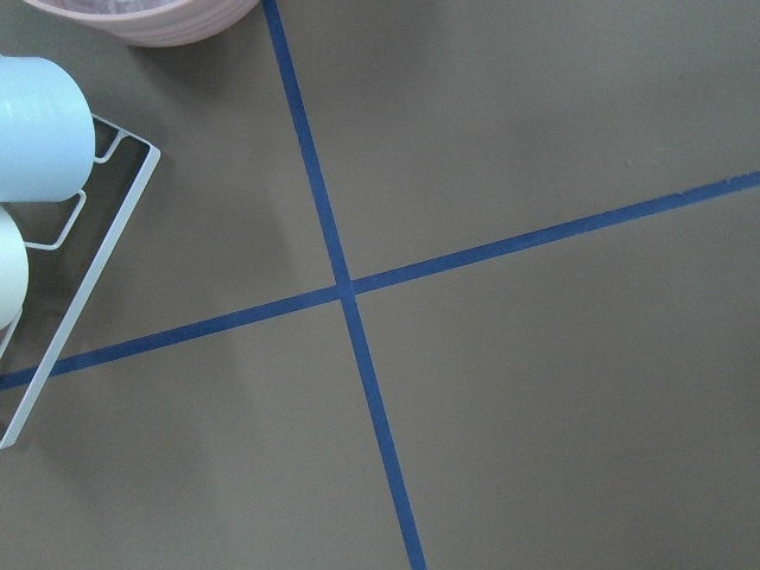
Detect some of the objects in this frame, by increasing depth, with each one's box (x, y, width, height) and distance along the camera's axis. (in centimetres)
- white cup: [0, 57, 95, 145]; 27.0 cm
- white cup: [0, 207, 28, 122]; 28.1 cm
- pink bowl: [24, 0, 236, 46]; 30.9 cm

